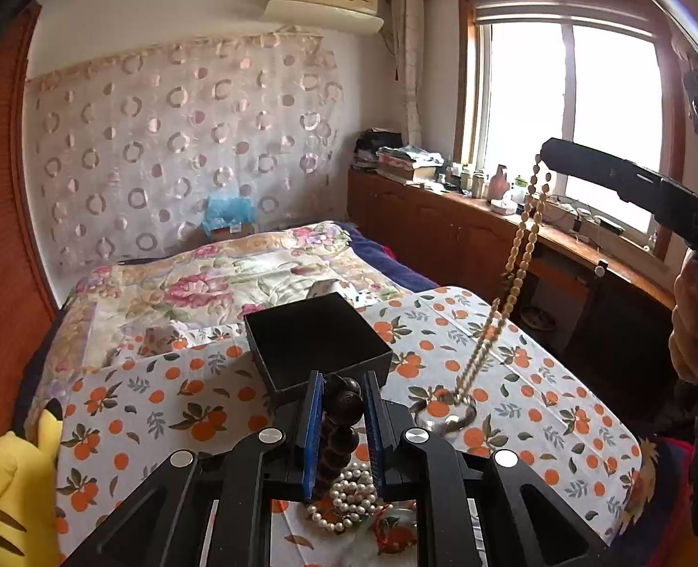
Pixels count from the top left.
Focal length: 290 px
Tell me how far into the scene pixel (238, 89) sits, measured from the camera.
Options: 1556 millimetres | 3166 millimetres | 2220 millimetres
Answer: 1556 millimetres
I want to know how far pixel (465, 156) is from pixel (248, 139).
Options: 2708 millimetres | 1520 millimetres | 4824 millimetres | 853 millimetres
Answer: 1520 millimetres
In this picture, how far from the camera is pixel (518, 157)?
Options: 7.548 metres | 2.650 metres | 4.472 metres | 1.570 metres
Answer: 1.570 metres
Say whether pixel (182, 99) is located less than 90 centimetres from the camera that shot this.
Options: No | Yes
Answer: No
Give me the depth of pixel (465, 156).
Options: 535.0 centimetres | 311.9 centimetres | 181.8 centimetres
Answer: 181.8 centimetres
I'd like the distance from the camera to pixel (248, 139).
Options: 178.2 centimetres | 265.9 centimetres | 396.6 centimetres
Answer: 178.2 centimetres
